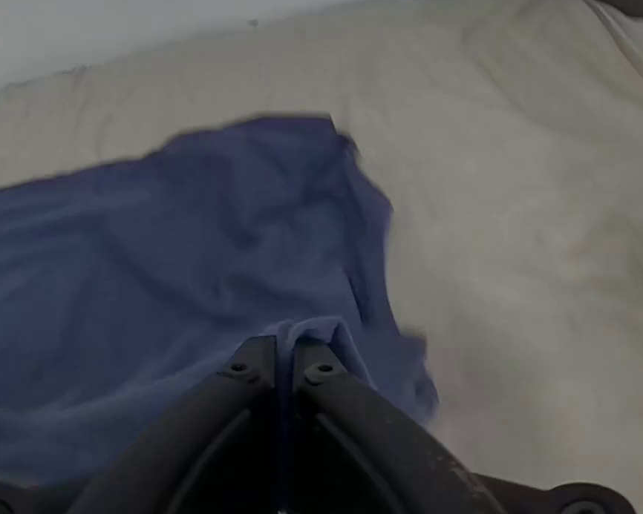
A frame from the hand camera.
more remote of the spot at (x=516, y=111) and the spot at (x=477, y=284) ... The spot at (x=516, y=111).
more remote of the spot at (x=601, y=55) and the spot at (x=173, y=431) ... The spot at (x=601, y=55).
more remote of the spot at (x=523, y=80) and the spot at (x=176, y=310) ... The spot at (x=523, y=80).
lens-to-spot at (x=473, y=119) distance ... 0.41m.
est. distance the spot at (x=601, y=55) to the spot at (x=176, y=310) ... 0.59m.
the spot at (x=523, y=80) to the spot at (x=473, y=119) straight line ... 0.11m.
